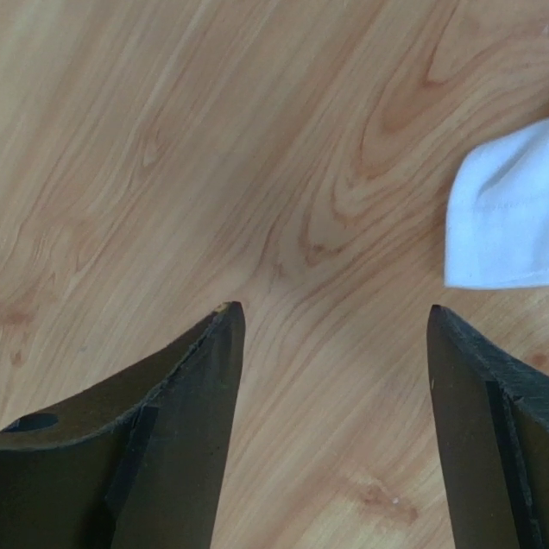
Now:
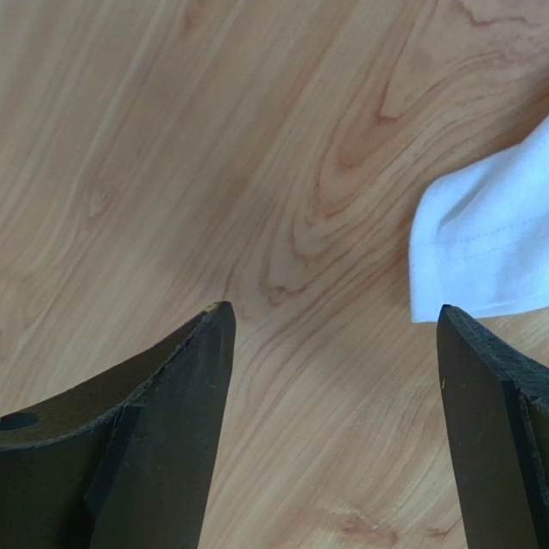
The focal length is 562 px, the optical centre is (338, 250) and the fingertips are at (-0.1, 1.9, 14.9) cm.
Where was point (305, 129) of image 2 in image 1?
[352, 91]
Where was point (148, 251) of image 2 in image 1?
[195, 203]
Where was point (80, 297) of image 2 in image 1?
[129, 244]
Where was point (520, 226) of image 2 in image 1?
out of view
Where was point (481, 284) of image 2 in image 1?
[518, 252]
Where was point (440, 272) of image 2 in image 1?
[477, 238]
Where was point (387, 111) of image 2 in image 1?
[433, 76]
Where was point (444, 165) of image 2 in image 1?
[488, 132]
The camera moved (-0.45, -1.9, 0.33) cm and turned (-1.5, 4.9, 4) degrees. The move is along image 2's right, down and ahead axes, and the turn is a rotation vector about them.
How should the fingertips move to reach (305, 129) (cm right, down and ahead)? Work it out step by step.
In image 1: (352, 91)
Lens distortion: small
Without the rotation = (352, 91) rotated by (1.5, -4.9, -4) degrees = (292, 76)
Disparity in y = 76 - 129 = -53 px
Pixels from centre = 76 - 250 = -174 px
Depth = (focal length * move down - pixels from centre * move ahead) / disparity = (562 * (-1.9) - (-174) * 0.33) / (-53) = (-1067.8 - (-57.42)) / (-53) = -1010.38 / (-53) = 19.1 cm
Right of the camera = (x - centre x) * depth / focal length = (305 - 338) * 19.1 / 562 = -1.1 cm
Down from the camera = (y - centre y) * depth / focal length = (129 - 250) * 19.1 / 562 = -4.1 cm
Offset = (right, down, depth) - fingertips = (-1.1, -4.1, 19.1) - (-0.1, 1.9, 14.9) = (-1.0, -6.0, 4.2) cm
Between the fingers? no
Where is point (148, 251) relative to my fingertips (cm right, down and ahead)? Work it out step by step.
In image 1: (195, 203)
Lens distortion: small
Without the rotation = (195, 203) rotated by (1.5, -4.9, -4) degrees = (139, 199)
Disparity in y = 199 - 251 = -52 px
Pixels from centre = 199 - 250 = -51 px
Depth = (focal length * move down - pixels from centre * move ahead) / disparity = (562 * (-1.9) - (-51) * 0.33) / (-52) = (-1067.8 - (-16.83)) / (-52) = -1050.97 / (-52) = 20.2 cm
Right of the camera = (x - centre x) * depth / focal length = (148 - 338) * 20.2 / 562 = -6.8 cm
Down from the camera = (y - centre y) * depth / focal length = (251 - 250) * 20.2 / 562 = 0.0 cm
Offset = (right, down, depth) - fingertips = (-6.8, 0.0, 20.2) - (-0.1, 1.9, 14.9) = (-6.7, -1.9, 5.3) cm
Between the fingers? no
